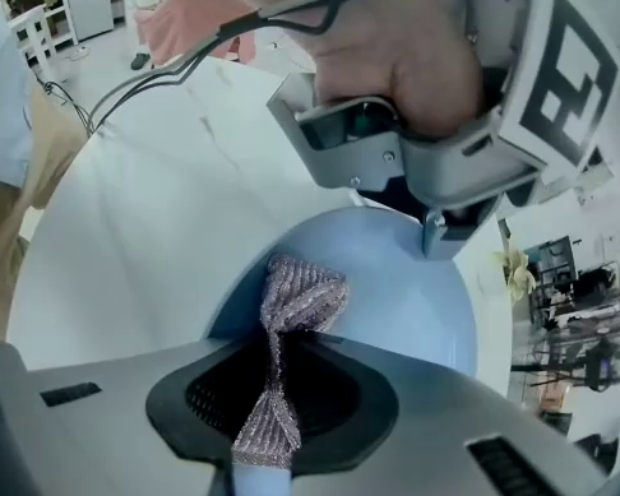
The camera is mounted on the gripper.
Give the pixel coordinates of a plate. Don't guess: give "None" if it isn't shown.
(406, 301)
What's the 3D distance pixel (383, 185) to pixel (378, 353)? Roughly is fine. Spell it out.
Eight centimetres.
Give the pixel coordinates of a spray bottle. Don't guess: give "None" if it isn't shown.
None
